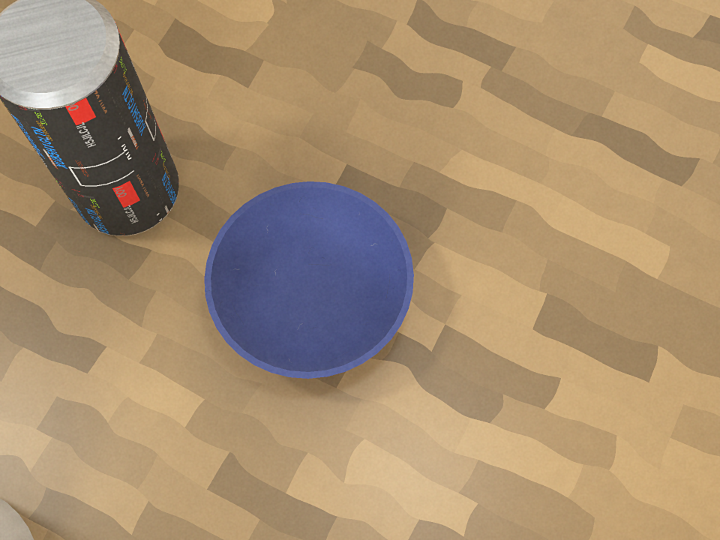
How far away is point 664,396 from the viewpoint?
0.467 meters

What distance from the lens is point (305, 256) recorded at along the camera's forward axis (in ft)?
1.606

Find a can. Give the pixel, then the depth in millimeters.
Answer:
[86, 112], 387 millimeters

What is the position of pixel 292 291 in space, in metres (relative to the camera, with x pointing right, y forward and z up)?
(-0.032, 0.483, -0.010)

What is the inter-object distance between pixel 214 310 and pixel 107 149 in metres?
0.087

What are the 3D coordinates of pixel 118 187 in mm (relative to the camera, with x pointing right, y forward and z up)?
(-107, 447, 37)

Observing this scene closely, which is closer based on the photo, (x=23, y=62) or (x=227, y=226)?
(x=23, y=62)

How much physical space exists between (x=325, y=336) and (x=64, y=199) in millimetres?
151

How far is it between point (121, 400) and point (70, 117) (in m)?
0.147

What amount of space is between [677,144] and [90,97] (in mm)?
295

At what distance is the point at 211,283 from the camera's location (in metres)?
0.459

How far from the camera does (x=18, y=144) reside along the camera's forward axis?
0.518 m

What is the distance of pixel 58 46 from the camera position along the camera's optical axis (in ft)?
1.251

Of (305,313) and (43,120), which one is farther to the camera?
(305,313)

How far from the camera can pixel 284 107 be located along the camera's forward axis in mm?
523

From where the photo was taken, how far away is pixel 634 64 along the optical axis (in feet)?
1.736

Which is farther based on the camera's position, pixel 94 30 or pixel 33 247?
pixel 33 247

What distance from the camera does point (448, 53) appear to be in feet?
1.749
